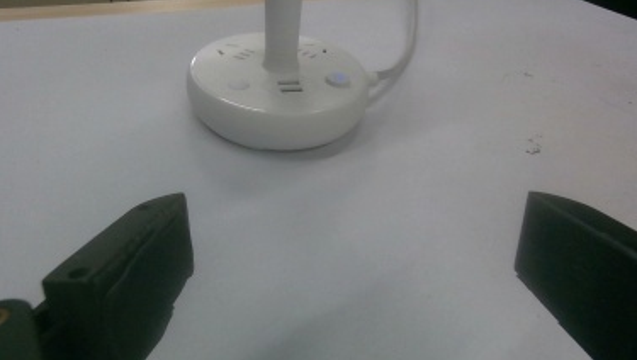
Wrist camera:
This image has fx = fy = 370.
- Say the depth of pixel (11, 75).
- About 24.6 centimetres from the camera.
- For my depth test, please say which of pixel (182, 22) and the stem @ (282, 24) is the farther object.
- Pixel (182, 22) is further away.
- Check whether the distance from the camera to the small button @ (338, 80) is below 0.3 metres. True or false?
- true
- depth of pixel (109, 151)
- Maybe 20.4 centimetres.
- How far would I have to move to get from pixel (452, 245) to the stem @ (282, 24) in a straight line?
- Roughly 15.4 centimetres.
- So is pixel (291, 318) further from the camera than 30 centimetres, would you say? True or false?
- false
